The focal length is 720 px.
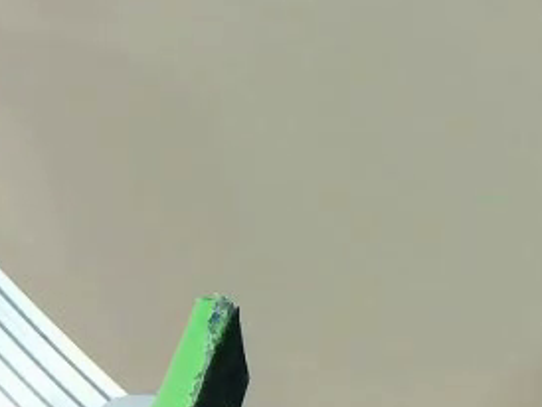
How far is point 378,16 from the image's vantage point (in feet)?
2.279

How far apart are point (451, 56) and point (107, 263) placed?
0.394 meters

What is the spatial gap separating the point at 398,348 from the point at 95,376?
0.367 meters

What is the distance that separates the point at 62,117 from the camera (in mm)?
702

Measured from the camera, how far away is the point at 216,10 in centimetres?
70.6

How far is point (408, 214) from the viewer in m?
0.668

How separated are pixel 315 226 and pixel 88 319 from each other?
0.237 metres

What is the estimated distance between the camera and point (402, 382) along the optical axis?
2.130 ft

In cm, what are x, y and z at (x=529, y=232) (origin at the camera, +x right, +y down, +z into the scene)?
(24.6, 3.0, 65.8)

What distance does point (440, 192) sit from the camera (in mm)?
668

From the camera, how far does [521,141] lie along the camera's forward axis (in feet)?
2.197

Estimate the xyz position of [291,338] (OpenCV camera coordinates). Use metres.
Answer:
(0.017, 0.126, 0.661)

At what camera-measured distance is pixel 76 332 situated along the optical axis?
67.5 centimetres

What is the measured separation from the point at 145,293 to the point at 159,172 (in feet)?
0.378

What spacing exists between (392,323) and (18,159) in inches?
15.78

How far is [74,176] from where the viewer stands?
0.694m

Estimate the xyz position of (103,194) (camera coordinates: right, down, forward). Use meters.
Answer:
(-0.164, -0.006, 0.689)

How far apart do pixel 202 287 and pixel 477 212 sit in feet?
0.886
